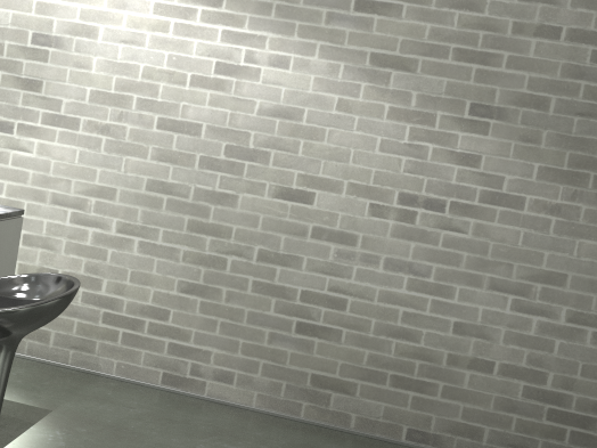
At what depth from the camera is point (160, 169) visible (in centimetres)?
554

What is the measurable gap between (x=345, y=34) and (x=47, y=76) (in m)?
1.68

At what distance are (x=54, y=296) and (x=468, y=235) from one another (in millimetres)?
2620

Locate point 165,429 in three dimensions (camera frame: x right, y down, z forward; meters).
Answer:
(-0.65, 1.01, 4.97)

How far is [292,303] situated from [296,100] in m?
1.10

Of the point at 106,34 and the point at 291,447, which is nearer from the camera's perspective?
the point at 291,447

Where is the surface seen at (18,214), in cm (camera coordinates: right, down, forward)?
(-128, -4, 454)

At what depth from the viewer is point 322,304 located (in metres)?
5.51

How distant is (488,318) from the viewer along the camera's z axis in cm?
543

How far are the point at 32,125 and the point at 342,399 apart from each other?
2296 millimetres

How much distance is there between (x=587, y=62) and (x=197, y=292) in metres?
2.35

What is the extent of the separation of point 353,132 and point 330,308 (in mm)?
949

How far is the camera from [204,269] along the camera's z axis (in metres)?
5.56

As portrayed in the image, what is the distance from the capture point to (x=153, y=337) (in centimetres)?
562

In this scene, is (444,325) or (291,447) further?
(444,325)

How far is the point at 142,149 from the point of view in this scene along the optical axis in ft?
18.2

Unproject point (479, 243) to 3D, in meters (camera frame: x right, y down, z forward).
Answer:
(0.93, 0.10, 5.40)

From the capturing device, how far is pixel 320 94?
5424mm

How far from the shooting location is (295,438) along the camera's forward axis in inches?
207

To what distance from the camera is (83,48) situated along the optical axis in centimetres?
553

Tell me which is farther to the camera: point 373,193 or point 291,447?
point 373,193
